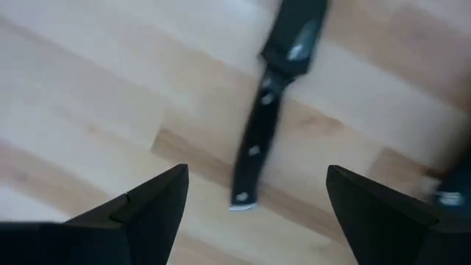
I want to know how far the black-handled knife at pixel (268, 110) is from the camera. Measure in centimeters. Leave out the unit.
16
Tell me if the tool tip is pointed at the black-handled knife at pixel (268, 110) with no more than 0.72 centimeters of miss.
nope
